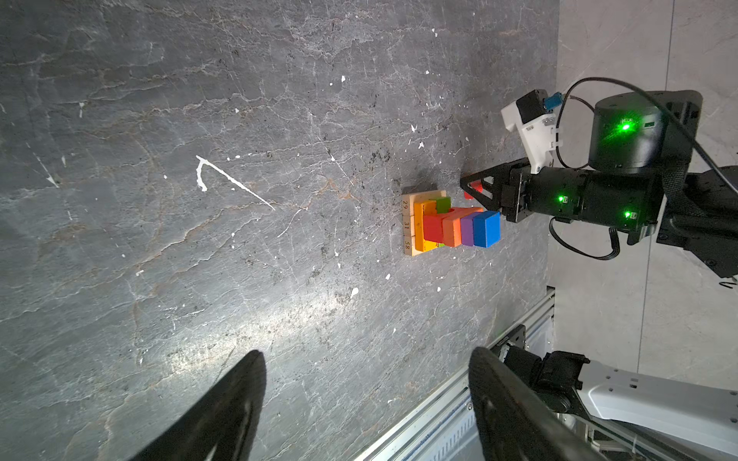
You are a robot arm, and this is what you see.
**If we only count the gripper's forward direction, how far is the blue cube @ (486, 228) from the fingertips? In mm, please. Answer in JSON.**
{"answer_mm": 171}

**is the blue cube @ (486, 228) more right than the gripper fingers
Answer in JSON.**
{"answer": true}

